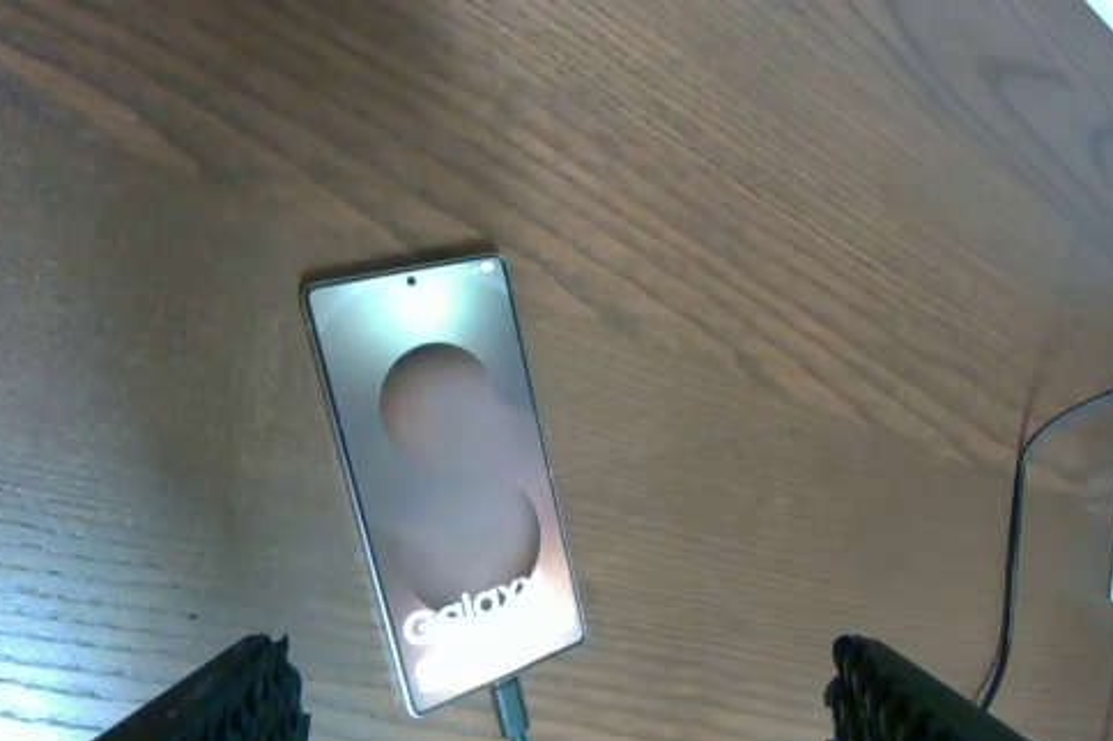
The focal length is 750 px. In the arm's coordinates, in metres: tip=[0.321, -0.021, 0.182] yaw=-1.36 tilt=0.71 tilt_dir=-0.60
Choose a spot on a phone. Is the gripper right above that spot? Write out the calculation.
Phone: at (417, 334)
Where the gripper would land: (281, 517)
Gap right in the picture ≈ 0.044 m
Gap up in the picture ≈ 0.065 m
Picture right, in the arm's axes = (cos(yaw), sin(yaw)) = (cos(-1.36), sin(-1.36)) = (0.209, -0.978)
Picture up, in the arm's axes = (-sin(yaw), cos(yaw)) = (0.978, 0.209)
Move = gap right · picture right + gap up · picture up = 0.044 · (0.209, -0.978) + 0.065 · (0.978, 0.209) = (0.073, -0.029) m
Target = tip + move = (0.321, -0.021) + (0.073, -0.029) = (0.394, -0.050) m
Distance to move = √(0.073² + (-0.029)²) = 0.079 m
Lined up (within 0.02 m)? 0.079 ≥ 0.02, so no
